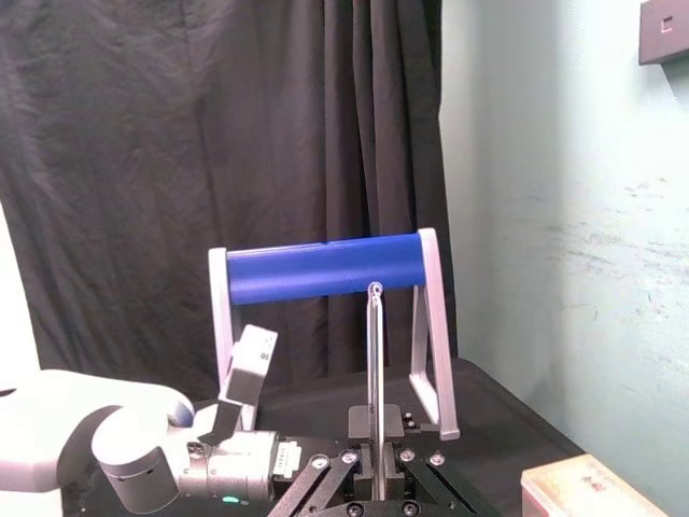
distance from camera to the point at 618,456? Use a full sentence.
The z-distance from the camera to the point at 618,456 is 0.826 m.
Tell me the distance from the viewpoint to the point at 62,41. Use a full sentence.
Seen from the camera, the point at 62,41 lies at a depth of 1.173 m.
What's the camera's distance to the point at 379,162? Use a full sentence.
From where the picture was taken, the point at 379,162 is about 0.906 m away.
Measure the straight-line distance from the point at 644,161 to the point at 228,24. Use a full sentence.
The estimated distance from the point at 228,24 to the point at 644,161 is 1.023 m.
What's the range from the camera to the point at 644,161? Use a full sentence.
The point at 644,161 sits 0.686 m from the camera.
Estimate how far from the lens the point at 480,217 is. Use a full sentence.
From where the picture was taken, the point at 480,217 is about 1.208 m away.
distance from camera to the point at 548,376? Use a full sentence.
The range from the camera to the point at 548,376 is 1.006 m.
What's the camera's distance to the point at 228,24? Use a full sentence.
The depth of the point at 228,24 is 1.116 m.
